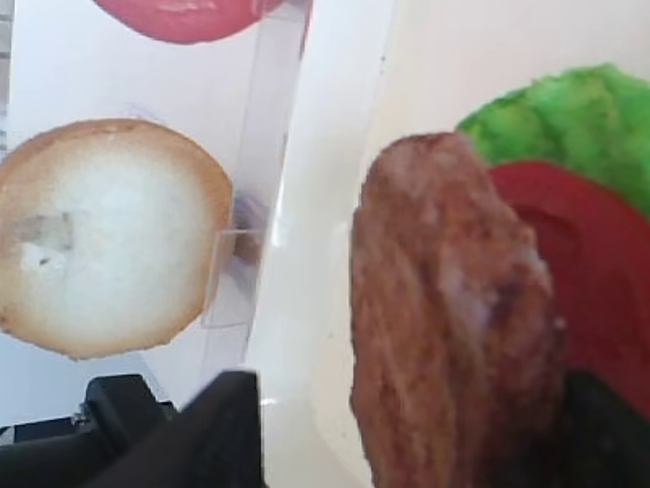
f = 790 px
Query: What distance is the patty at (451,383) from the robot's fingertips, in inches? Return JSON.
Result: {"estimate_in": 0.5}
